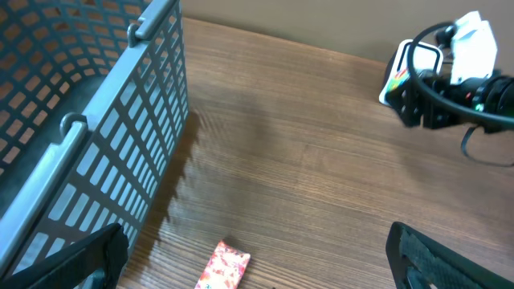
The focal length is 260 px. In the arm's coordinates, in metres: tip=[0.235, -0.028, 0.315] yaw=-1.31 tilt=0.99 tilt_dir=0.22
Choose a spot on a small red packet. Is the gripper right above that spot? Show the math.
Small red packet: pixel (222, 275)
Where the gripper would land: (241, 282)
Error right in the picture ≈ -0.028 m
Error up in the picture ≈ 0.005 m
Picture right, in the arm's axes = (cos(yaw), sin(yaw)) = (cos(-1.31), sin(-1.31)) = (0.258, -0.966)
Picture up, in the arm's axes = (-sin(yaw), cos(yaw)) = (0.966, 0.258)
Move = error right × picture right + error up × picture up = -0.028 × (0.258, -0.966) + 0.005 × (0.966, 0.258) = (-0.002, 0.028) m
Goal = tip + move = (0.235, -0.028) + (-0.002, 0.028) = (0.233, 0.000) m
Length of the move = √((-0.002)² + 0.028²) = 0.028 m
Lined up (within 0.02 m)? 0.028 ≥ 0.02, so no
